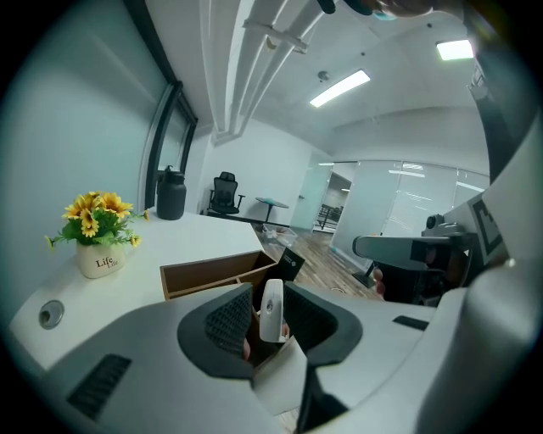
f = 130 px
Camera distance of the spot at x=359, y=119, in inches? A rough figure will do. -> 93 inches.
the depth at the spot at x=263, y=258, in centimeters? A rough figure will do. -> 27 centimeters.
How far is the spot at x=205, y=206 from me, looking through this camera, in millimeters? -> 2770 millimeters.
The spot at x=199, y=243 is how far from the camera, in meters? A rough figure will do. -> 0.44 meters.
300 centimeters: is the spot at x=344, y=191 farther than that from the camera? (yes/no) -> Yes.
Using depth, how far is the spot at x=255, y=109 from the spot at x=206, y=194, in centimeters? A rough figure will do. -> 235 centimeters.
